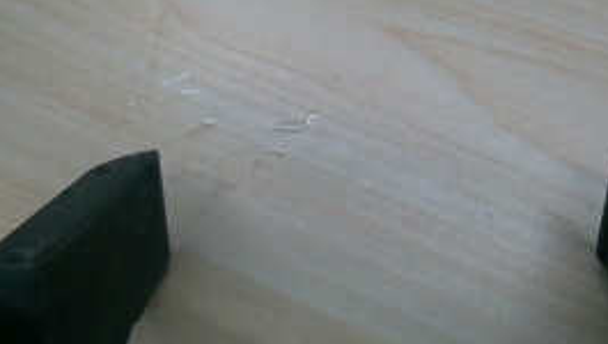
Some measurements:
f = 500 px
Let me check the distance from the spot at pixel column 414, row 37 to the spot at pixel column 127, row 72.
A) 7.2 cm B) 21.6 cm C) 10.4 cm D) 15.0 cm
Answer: A) 7.2 cm
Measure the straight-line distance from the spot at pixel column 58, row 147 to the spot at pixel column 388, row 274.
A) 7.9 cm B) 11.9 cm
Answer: A) 7.9 cm
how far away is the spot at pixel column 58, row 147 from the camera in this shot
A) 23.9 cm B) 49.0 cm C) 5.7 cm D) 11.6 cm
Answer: D) 11.6 cm
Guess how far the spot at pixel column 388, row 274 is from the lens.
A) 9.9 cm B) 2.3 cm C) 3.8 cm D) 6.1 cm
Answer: A) 9.9 cm
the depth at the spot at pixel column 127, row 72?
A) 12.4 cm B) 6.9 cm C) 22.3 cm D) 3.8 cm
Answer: A) 12.4 cm
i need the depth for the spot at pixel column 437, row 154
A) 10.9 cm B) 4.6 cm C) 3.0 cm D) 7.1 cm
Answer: A) 10.9 cm
